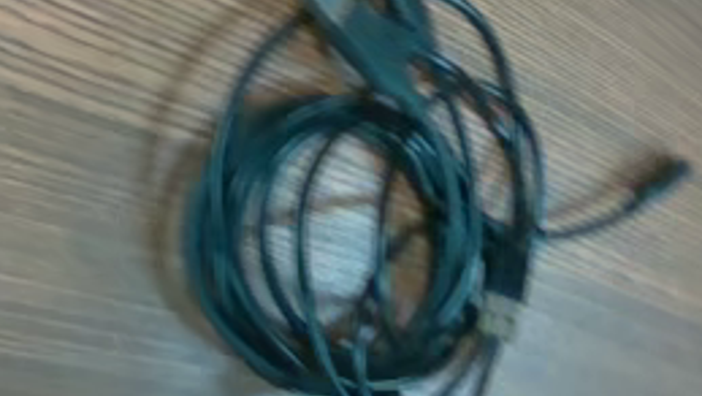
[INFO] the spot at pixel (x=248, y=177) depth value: 24.1 centimeters
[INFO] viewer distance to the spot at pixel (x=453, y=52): 28.2 centimeters
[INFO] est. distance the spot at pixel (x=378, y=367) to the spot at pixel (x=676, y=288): 16.3 centimeters
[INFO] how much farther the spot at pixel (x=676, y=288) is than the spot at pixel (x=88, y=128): 15.1 centimeters
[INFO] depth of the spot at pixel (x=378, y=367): 26.6 centimeters
